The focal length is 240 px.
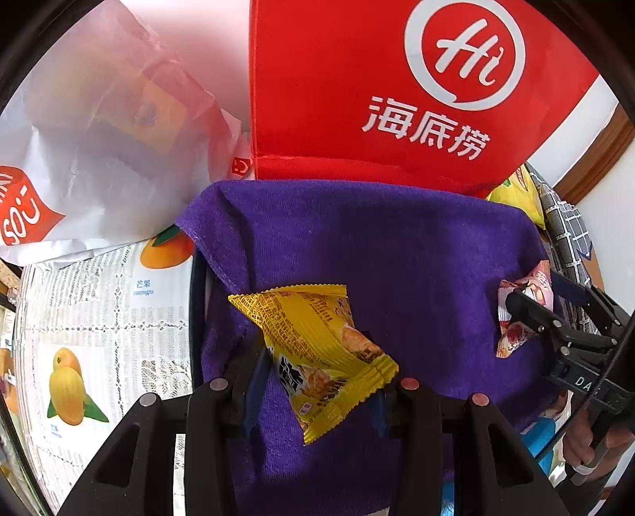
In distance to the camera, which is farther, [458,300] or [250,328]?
[458,300]

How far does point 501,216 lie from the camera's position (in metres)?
0.20

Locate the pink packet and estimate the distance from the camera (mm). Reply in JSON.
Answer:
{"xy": [515, 336], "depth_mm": 140}

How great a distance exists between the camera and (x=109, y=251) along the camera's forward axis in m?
0.15

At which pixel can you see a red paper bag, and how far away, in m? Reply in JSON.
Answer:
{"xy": [397, 87], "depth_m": 0.097}

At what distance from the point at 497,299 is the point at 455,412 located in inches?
7.01

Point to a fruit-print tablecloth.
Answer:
(99,318)

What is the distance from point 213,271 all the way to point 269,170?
3.00 inches

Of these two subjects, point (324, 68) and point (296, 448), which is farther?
point (296, 448)

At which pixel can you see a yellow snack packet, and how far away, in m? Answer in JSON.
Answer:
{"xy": [324, 357], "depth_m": 0.089}

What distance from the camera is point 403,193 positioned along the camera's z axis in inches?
6.67

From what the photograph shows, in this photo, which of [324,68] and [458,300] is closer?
[324,68]

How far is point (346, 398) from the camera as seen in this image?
0.263 feet

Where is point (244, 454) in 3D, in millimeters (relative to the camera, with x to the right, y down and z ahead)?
(-37, 95, 101)

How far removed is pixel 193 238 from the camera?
12.6cm

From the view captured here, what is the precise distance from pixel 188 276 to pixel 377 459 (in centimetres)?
17.8

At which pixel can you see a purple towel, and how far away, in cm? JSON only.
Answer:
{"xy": [397, 254], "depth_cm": 18.2}

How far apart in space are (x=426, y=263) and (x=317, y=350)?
136 millimetres

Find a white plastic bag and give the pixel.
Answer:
[99, 139]

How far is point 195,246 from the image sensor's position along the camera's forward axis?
0.417 ft

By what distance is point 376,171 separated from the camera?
16.0 centimetres

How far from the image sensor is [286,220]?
0.17 meters

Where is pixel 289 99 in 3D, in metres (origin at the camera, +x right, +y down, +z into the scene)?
(-0.013, -0.093, 0.104)
